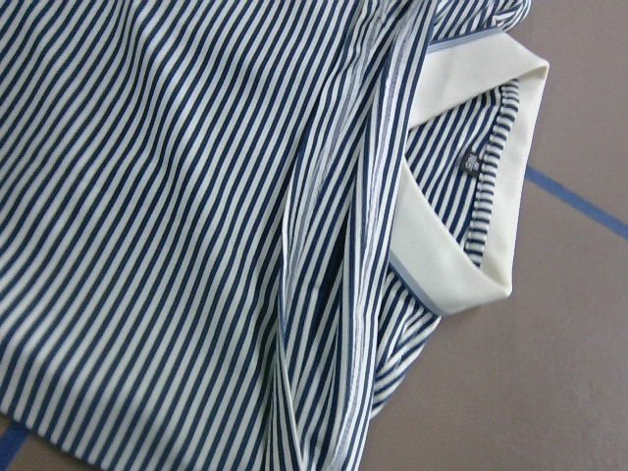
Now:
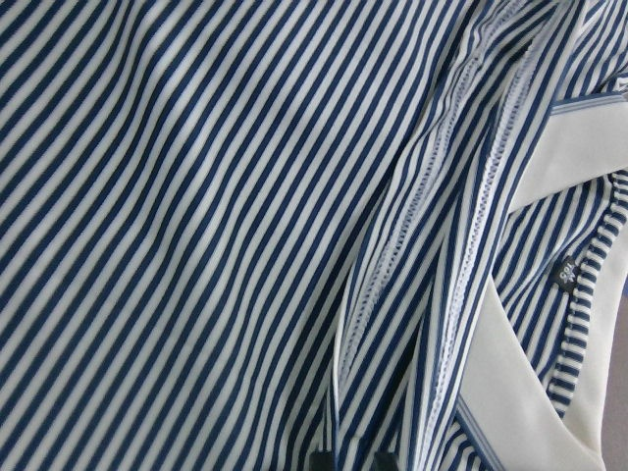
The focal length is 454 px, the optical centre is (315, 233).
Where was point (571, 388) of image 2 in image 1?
[482, 243]
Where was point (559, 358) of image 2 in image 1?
[471, 223]
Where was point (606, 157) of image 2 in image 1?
[491, 75]
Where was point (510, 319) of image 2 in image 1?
[431, 200]
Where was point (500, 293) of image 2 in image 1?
[419, 182]
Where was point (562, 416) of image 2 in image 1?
[479, 265]
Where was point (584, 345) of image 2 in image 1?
[490, 212]
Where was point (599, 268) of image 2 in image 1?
[498, 157]
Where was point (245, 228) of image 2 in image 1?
[220, 148]
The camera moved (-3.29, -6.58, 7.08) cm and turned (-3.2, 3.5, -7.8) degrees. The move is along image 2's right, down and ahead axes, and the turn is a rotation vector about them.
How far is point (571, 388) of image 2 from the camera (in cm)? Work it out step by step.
Same point in image 1: (482, 243)
Lens distortion: small
With the camera's turn undone = (482, 243) rotated by (3.2, -3.5, 7.8) degrees = (450, 238)
Parallax in y = 238 - 388 = -150 px
Pixels from centre = 238 - 233 = 5 px
Depth = (focal length · move down - pixels from centre · move ahead) / parallax = (454 · (-6.58) - 5 · 7.08) / (-150) = (-2987.32 - 35.4) / (-150) = -3022.72 / (-150) = 20.2 cm
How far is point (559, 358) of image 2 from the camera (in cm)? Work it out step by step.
Same point in image 1: (471, 223)
Lens distortion: small
With the camera's turn undone = (471, 223) rotated by (3.2, -3.5, 7.8) degrees = (442, 217)
Parallax in y = 217 - 358 = -141 px
Pixels from centre = 217 - 233 = -16 px
Depth = (focal length · move down - pixels from centre · move ahead) / parallax = (454 · (-6.58) - (-16) · 7.08) / (-141) = (-2987.32 - (-113.28)) / (-141) = -2874.04 / (-141) = 20.4 cm
